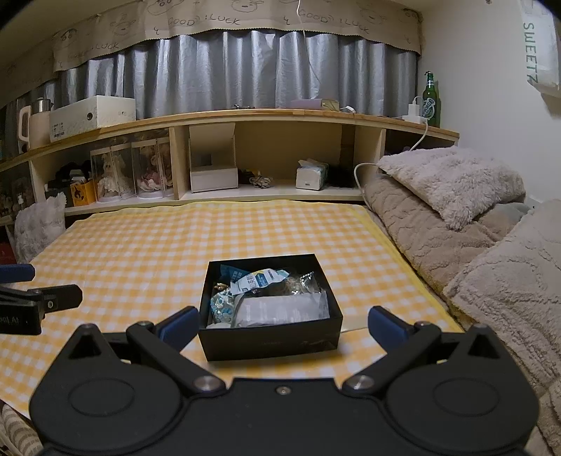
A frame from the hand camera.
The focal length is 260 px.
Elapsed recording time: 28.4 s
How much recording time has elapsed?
28.4 s
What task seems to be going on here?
The gripper seems to be about to pick something out of an open container or put something into it.
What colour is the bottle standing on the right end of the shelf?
The bottle is green.
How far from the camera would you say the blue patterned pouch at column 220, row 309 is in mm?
around 395 mm
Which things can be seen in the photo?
There is a striped table covering, an open box with plastic packs in it, a wooden shelf unit, a kettle, a bottle, curtains, cushions and dark gripper parts.
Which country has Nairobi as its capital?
Kenya
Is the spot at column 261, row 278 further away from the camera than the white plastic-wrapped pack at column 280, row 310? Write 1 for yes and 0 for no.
1
